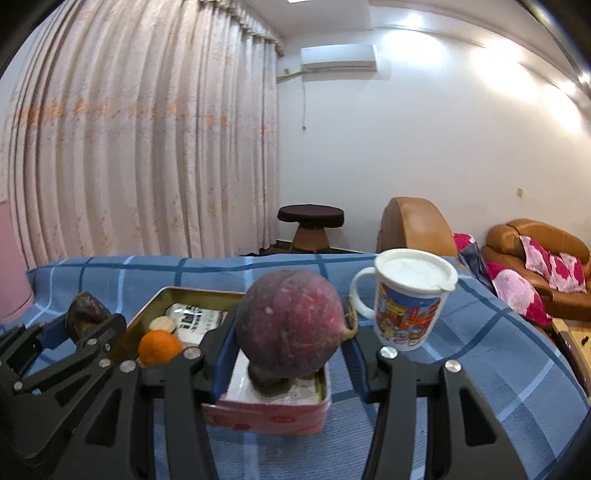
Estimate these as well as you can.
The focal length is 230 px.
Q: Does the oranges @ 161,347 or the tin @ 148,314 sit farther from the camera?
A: The tin.
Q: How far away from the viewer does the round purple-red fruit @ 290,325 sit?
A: 0.080 metres.
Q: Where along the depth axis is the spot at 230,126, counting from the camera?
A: 1.623 metres.
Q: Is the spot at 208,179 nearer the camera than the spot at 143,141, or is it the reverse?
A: The spot at 143,141.
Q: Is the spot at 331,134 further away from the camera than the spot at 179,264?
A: Yes.
